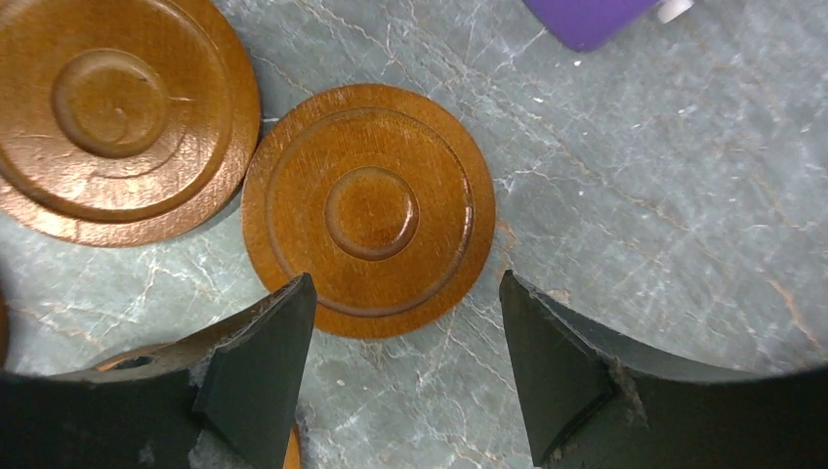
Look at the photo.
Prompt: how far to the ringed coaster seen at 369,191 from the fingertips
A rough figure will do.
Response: 0.05 meters, roughly.

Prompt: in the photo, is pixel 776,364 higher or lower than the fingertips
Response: Pixel 776,364 is lower in the photo.

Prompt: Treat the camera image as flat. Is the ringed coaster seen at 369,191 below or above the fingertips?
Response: The ringed coaster seen at 369,191 appears above the fingertips in the camera image.

